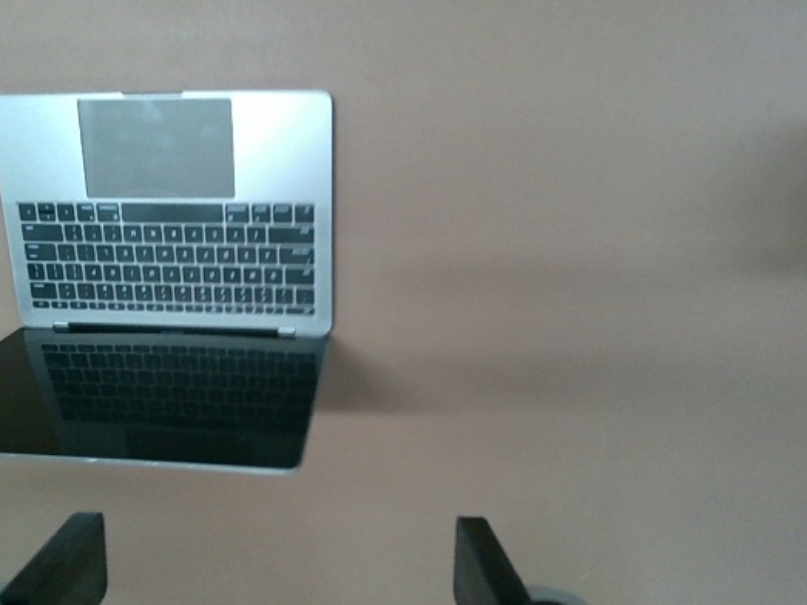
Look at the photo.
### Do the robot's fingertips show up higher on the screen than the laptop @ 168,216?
no

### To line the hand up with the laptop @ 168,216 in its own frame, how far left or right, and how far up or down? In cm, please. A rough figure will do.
12cm left; 10cm up

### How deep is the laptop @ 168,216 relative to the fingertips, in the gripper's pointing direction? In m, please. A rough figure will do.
0.39m

